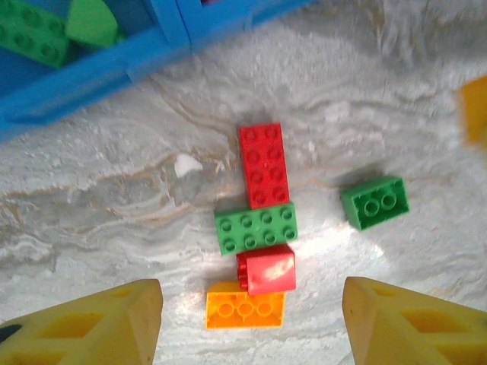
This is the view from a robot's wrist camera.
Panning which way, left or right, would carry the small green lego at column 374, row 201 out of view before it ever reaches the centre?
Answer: left
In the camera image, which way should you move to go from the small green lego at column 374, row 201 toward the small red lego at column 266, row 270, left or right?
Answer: left
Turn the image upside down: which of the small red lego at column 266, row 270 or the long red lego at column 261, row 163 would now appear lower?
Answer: the long red lego
